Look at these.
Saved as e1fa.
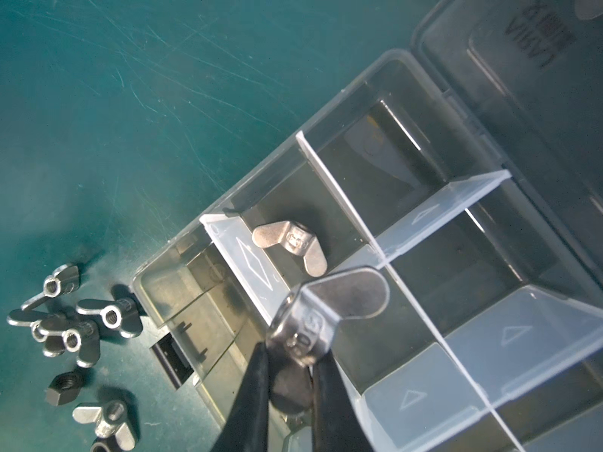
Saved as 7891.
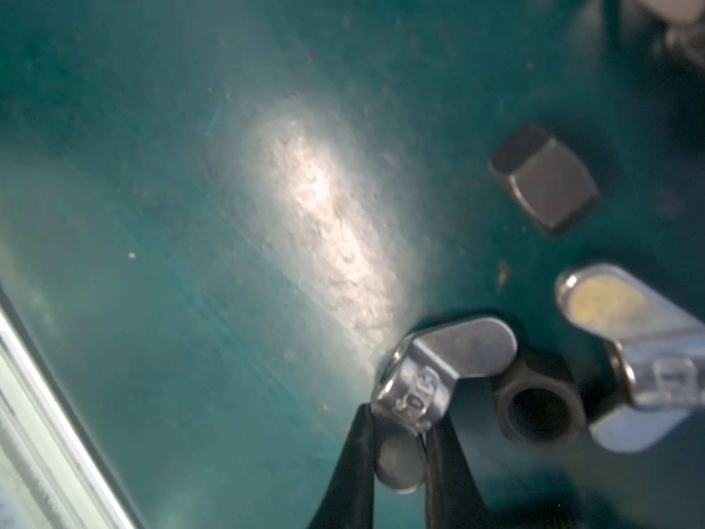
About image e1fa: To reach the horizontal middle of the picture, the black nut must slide right.
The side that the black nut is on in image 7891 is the right.
